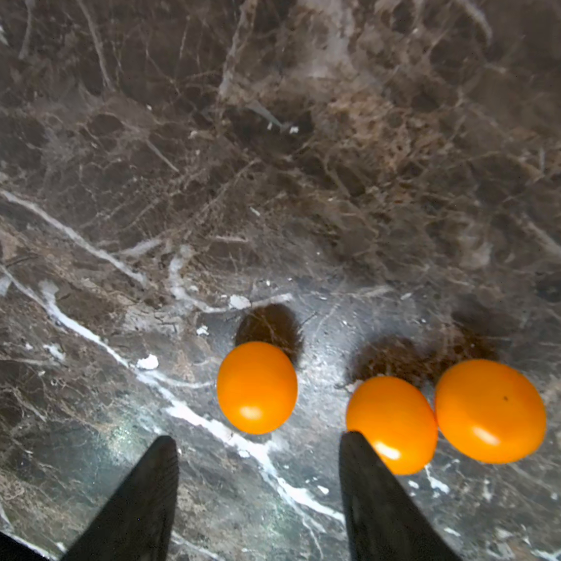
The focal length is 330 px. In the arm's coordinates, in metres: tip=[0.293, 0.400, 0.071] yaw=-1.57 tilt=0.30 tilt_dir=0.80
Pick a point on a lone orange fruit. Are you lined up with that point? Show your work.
Lone orange fruit: pixel (258, 387)
Where the gripper would land: (279, 384)
Error right in the image ≈ -0.008 m
Error up in the image ≈ 0.000 m
Image right, in the arm's axes = (cos(yaw), sin(yaw)) = (cos(-1.57), sin(-1.57)) = (0.001, -1.000)
Image up, in the arm's axes = (-sin(yaw), cos(yaw)) = (1.000, 0.001)
Move = error right × image right + error up × image up = -0.008 × (0.001, -1.000) + 0.000 × (1.000, 0.001) = (0.000, 0.008) m
New position = tip + move = (0.293, 0.400) + (0.000, 0.008) = (0.293, 0.408) m
Length of the move = √(0.000² + 0.008²) = 0.008 m
Lined up (within 0.02 m)? 0.008 < 0.02, so yes
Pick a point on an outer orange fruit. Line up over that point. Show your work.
Outer orange fruit: pixel (489, 411)
Where the gripper would land: (279, 384)
Error right in the image ≈ 0.070 m
Error up in the image ≈ 0.002 m
Image right, in the arm's axes = (cos(yaw), sin(yaw)) = (cos(-1.57), sin(-1.57)) = (0.001, -1.000)
Image up, in the arm's axes = (-sin(yaw), cos(yaw)) = (1.000, 0.001)
Move = error right × image right + error up × image up = 0.070 × (0.001, -1.000) + 0.002 × (1.000, 0.001) = (0.002, -0.070) m
New position = tip + move = (0.293, 0.400) + (0.002, -0.070) = (0.295, 0.330) m
Length of the move = √(0.002² + (-0.070)²) = 0.070 m
Lined up before moving (within 0.02 m)? 0.070 ≥ 0.02, so no
